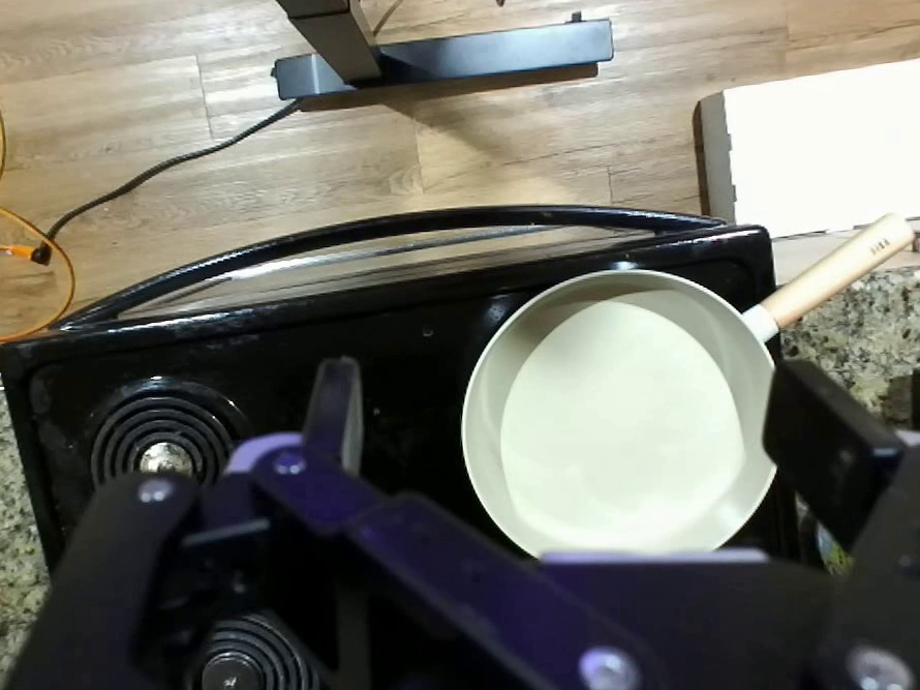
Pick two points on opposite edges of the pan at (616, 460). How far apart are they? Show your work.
Physical span ≈ 24.6 cm
Opposite edges: (674, 275), (726, 540)
Span in pixels = √((726 − 674)² + (540 − 275)²) = 270 px
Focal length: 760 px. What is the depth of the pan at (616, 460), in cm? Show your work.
Depth = focal length × physical span / span in pixels = 760 × 24.6 / 270 = 69.2 cm
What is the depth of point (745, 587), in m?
0.093
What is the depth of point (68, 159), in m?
1.588
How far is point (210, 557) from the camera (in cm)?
11.0
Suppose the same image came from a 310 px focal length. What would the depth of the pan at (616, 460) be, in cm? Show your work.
Depth = focal length × physical span / span in pixels = 310 × 24.6 / 270 = 28.2 cm
